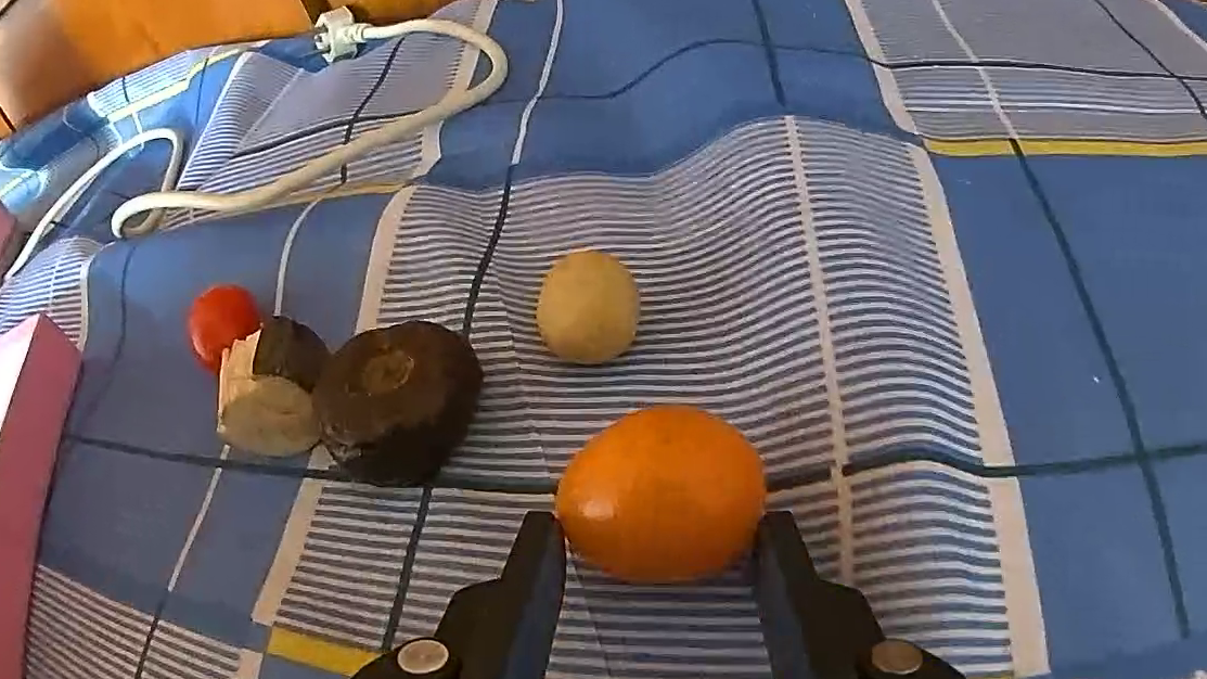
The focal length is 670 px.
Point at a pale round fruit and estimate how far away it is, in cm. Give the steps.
Position in the image: (588, 306)
Opposite edges: (587, 248), (587, 364)
Size in pixels = 364 − 248 = 116 px
Actual size ≈ 2.7 cm
Distance = focal length × actual size ÷ size in pixels = 670 × 2.7 ÷ 116 = 15.6 cm
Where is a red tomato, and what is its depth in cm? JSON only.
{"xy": [225, 324], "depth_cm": 17.3}
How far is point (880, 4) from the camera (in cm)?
23.7
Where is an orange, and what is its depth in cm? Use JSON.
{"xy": [662, 492], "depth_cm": 10.8}
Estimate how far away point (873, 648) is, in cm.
7.9
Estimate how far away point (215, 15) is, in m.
0.314
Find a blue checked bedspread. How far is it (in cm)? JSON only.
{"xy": [1160, 355], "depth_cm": 13.0}
